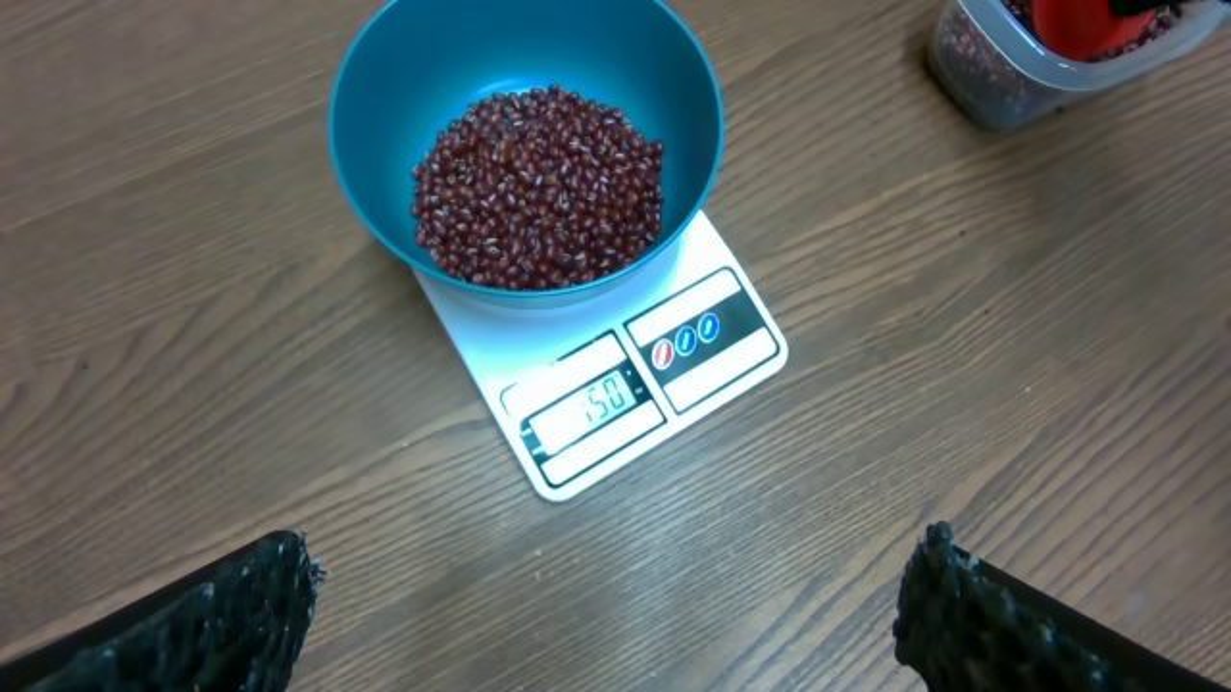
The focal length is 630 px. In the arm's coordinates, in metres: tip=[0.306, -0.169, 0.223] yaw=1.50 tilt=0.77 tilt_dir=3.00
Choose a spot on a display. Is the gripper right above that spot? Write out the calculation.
Display: pixel (579, 414)
Spot straight below the gripper: (585, 554)
Gap right in the image ~ -0.004 m
Gap up in the image ~ 0.068 m
Image right, in the arm's axes = (cos(yaw), sin(yaw)) = (cos(1.50), sin(1.50)) = (0.071, 0.997)
Image up, in the arm's axes = (-sin(yaw), cos(yaw)) = (-0.997, 0.071)
Move = gap right * image right + gap up * image up = -0.004 * (0.071, 0.997) + 0.068 * (-0.997, 0.071) = (-0.068, 0.001) m
Target = tip + move = (0.306, -0.169) + (-0.068, 0.001) = (0.238, -0.168) m
Distance to move = sqrt((-0.068)**2 + 0.001**2) = 0.068 m
Lined up (within 0.02 m)? 0.068 >= 0.02, so no
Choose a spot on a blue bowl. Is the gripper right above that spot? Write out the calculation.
Blue bowl: pixel (443, 54)
Spot straight below the gripper: (585, 554)
Gap right in the image ~ -0.078 m
Gap up in the image ~ 0.237 m
Image right, in the arm's axes = (cos(yaw), sin(yaw)) = (cos(1.50), sin(1.50)) = (0.071, 0.997)
Image up, in the arm's axes = (-sin(yaw), cos(yaw)) = (-0.997, 0.071)
Move = gap right * image right + gap up * image up = -0.078 * (0.071, 0.997) + 0.237 * (-0.997, 0.071) = (-0.242, -0.061) m
Target = tip + move = (0.306, -0.169) + (-0.242, -0.061) = (0.064, -0.230) m
Distance to move = sqrt((-0.242)**2 + (-0.061)**2) = 0.250 m
Lined up (within 0.02 m)? 0.250 >= 0.02, so no
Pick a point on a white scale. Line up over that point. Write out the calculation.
White scale: pixel (601, 373)
Spot straight below the gripper: (585, 554)
Gap right in the image ~ 0.006 m
Gap up in the image ~ 0.089 m
Image right, in the arm's axes = (cos(yaw), sin(yaw)) = (cos(1.50), sin(1.50)) = (0.071, 0.997)
Image up, in the arm's axes = (-sin(yaw), cos(yaw)) = (-0.997, 0.071)
Move = gap right * image right + gap up * image up = 0.006 * (0.071, 0.997) + 0.089 * (-0.997, 0.071) = (-0.088, 0.012) m
Target = tip + move = (0.306, -0.169) + (-0.088, 0.012) = (0.218, -0.157) m
Distance to move = sqrt((-0.088)**2 + 0.012**2) = 0.089 m
Lined up to begin with (within 0.02 m)? 0.089 >= 0.02, so no
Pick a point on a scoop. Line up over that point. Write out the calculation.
Scoop: pixel (1080, 29)
Spot straight below the gripper: (585, 554)
Gap right in the image ~ 0.272 m
Gap up in the image ~ 0.284 m
Image right, in the arm's axes = (cos(yaw), sin(yaw)) = (cos(1.50), sin(1.50)) = (0.071, 0.997)
Image up, in the arm's axes = (-sin(yaw), cos(yaw)) = (-0.997, 0.071)
Move = gap right * image right + gap up * image up = 0.272 * (0.071, 0.997) + 0.284 * (-0.997, 0.071) = (-0.264, 0.291) m
Target = tip + move = (0.306, -0.169) + (-0.264, 0.291) = (0.042, 0.122) m
Distance to move = sqrt((-0.264)**2 + 0.291**2) = 0.393 m
Lined up to begin with (within 0.02 m)? 0.393 >= 0.02, so no
